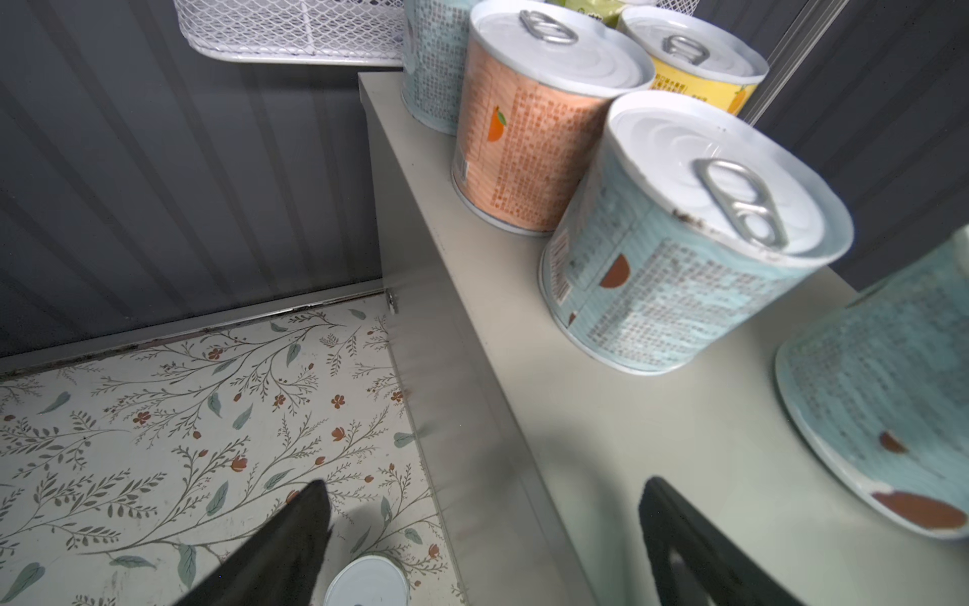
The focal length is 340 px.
sideways alignment to the yellow can at (708, 66) ... 0.105 m to the right
the yellow can at (708, 66) forward offset from the jaw tips along the approach axis ... 0.123 m
